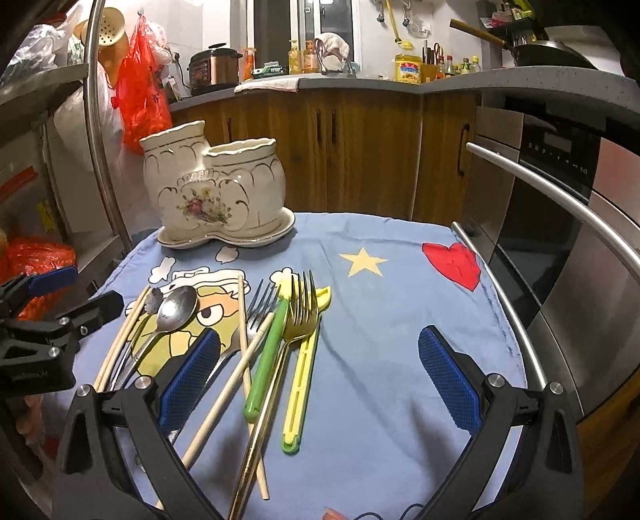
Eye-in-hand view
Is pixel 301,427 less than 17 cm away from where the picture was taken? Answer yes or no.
Yes.
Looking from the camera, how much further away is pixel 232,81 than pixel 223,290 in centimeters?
73.8 cm.
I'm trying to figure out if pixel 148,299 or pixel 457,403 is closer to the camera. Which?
Pixel 457,403.
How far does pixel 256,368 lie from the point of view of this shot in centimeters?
15.0 cm.
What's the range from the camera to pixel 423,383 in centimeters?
13.9 cm.
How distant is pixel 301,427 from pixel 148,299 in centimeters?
19.5 cm.
